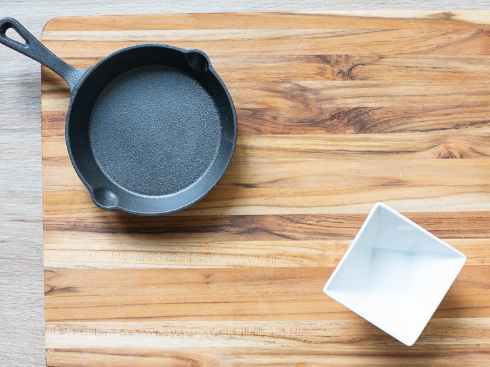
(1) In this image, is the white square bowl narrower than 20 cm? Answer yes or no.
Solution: Yes
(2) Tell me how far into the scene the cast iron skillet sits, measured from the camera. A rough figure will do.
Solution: Around 54 cm
